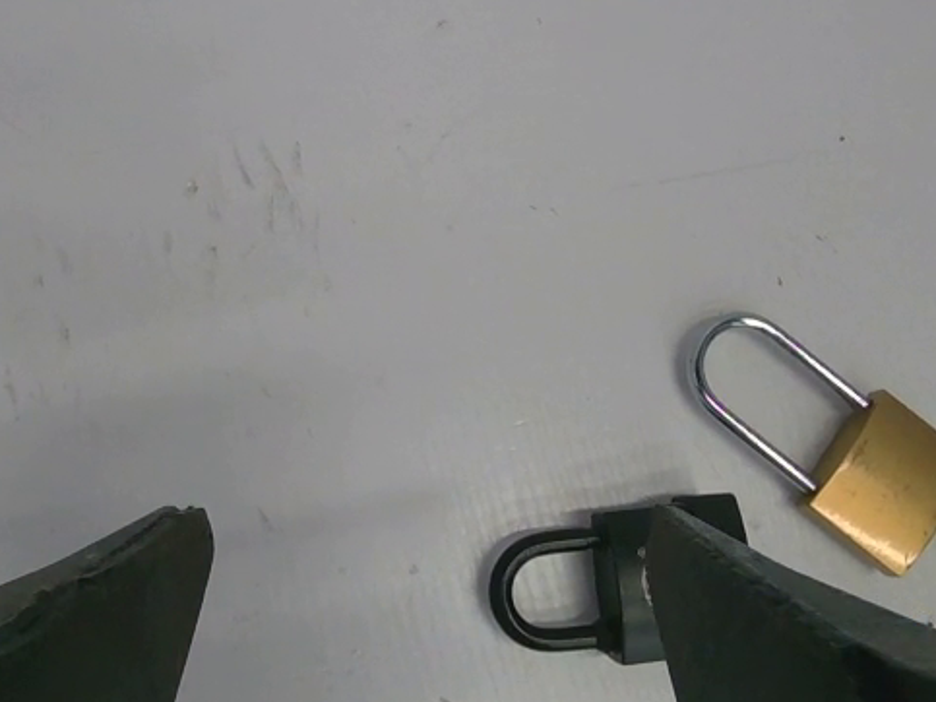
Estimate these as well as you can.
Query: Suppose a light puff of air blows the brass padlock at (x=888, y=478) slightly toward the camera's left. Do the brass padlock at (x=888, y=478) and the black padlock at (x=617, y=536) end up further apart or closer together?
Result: closer together
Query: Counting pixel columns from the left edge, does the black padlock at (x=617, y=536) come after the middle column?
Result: yes
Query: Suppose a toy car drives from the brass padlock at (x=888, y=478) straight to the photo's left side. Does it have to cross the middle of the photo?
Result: yes
